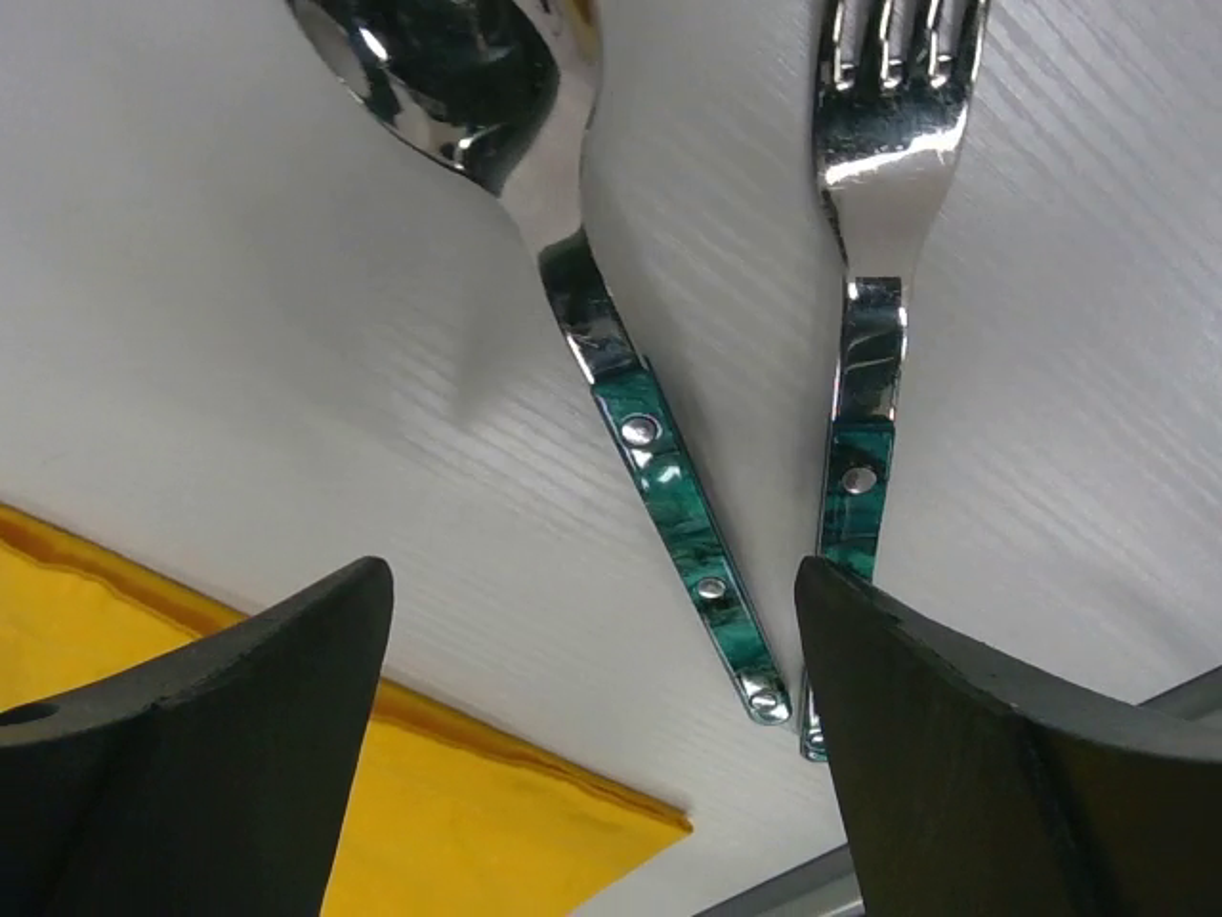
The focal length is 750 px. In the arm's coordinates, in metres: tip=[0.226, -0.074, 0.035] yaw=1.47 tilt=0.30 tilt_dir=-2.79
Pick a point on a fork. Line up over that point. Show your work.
Fork: at (888, 125)
Where the gripper would land: (608, 491)
Error right in the image ≈ 0.044 m
Error up in the image ≈ 0.080 m
Image right, in the arm's axes = (cos(yaw), sin(yaw)) = (cos(1.47), sin(1.47)) = (0.101, 0.995)
Image up, in the arm's axes = (-sin(yaw), cos(yaw)) = (-0.995, 0.101)
Move = error right * image right + error up * image up = 0.044 * (0.101, 0.995) + 0.080 * (-0.995, 0.101) = (-0.075, 0.052) m
Goal = tip + move = (0.226, -0.074) + (-0.075, 0.052) = (0.151, -0.022) m
Distance to move = sqrt((-0.075)^2 + 0.052^2) = 0.091 m
Already lined up (within 0.02 m)? 0.091 >= 0.02, so no
